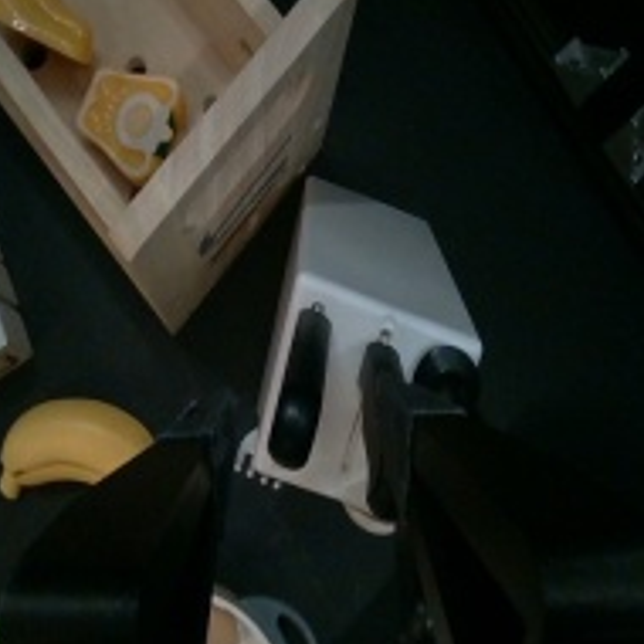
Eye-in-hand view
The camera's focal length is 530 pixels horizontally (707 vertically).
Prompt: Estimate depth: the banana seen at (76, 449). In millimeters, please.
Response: 259mm

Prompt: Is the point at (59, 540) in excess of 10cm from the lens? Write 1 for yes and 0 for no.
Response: 0

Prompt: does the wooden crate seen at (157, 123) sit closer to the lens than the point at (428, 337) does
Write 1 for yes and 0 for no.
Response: 0

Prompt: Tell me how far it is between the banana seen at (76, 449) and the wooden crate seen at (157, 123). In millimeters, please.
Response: 133mm

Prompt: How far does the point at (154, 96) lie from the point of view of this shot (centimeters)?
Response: 27.8cm

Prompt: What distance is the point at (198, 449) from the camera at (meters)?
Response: 0.106m

